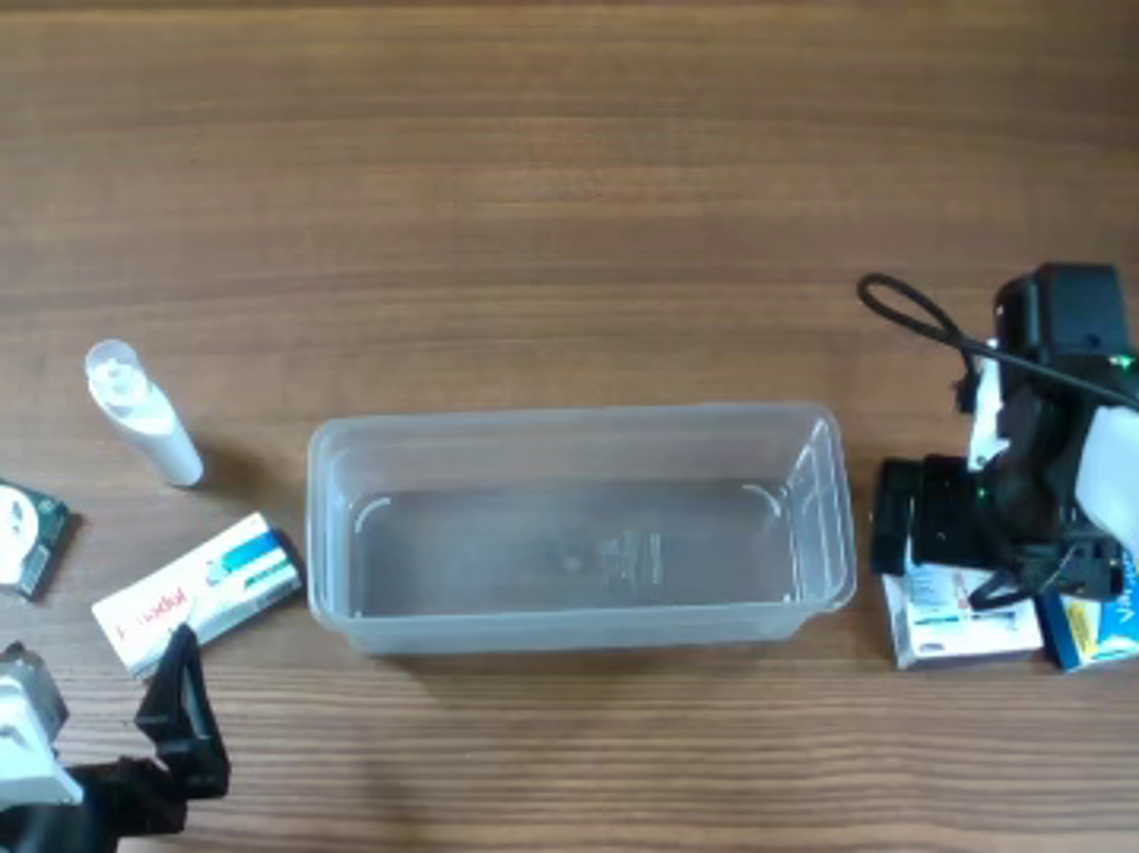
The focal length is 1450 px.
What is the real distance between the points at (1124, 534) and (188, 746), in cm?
43.6
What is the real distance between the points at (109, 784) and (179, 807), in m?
0.05
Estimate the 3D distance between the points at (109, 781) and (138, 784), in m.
0.01
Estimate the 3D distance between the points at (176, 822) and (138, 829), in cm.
2.3
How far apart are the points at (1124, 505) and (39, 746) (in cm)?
50.6
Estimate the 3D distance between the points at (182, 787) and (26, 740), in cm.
8.0
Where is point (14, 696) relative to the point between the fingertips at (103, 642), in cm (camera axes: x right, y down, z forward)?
-4.8, 2.9, 0.3
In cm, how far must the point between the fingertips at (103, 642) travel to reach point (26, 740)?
8.2
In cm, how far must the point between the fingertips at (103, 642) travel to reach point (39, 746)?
8.4
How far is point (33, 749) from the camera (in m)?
0.70
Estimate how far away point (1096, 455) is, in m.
0.62
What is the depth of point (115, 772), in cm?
68.0
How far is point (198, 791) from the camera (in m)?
0.73
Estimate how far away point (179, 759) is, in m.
0.70
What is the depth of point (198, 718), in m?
0.74
